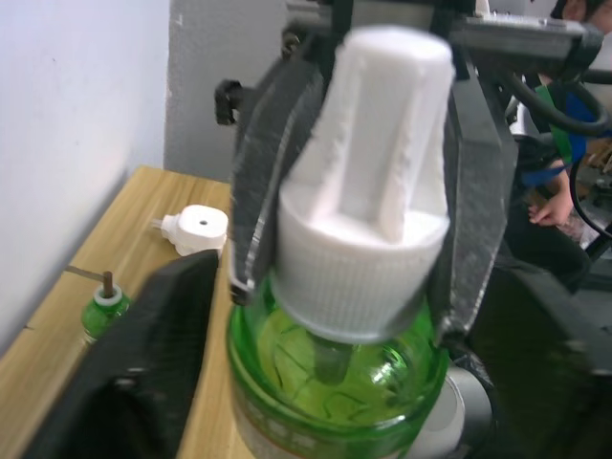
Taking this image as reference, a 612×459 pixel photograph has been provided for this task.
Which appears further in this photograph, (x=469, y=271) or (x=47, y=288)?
(x=47, y=288)

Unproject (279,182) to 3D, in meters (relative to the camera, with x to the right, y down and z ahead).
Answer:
(-0.005, -0.009, 0.070)

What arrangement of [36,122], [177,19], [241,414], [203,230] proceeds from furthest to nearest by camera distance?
[177,19]
[203,230]
[36,122]
[241,414]

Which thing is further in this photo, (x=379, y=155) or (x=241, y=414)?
(x=241, y=414)

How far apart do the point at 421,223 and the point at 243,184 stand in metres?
0.03

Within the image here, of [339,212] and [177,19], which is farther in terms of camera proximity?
[177,19]

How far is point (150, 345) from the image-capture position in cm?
6.2

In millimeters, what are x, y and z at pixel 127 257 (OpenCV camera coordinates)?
(-197, 32, 419)

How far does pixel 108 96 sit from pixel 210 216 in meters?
0.19

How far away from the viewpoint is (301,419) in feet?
0.25

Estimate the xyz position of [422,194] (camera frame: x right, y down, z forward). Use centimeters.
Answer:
(2.0, -0.6, 6.5)

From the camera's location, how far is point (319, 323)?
6.8cm

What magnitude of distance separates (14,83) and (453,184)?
34.7 cm

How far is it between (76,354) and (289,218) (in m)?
0.34

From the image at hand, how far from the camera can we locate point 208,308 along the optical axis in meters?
0.08

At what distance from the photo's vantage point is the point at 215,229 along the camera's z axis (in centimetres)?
43.1

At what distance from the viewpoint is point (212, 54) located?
25.84 inches

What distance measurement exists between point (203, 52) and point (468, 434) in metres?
0.66

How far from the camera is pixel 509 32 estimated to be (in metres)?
0.11

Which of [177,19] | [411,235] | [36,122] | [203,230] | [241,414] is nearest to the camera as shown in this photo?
[411,235]

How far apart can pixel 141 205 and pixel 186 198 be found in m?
0.06

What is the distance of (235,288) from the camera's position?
61 millimetres

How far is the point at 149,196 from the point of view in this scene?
0.51 m
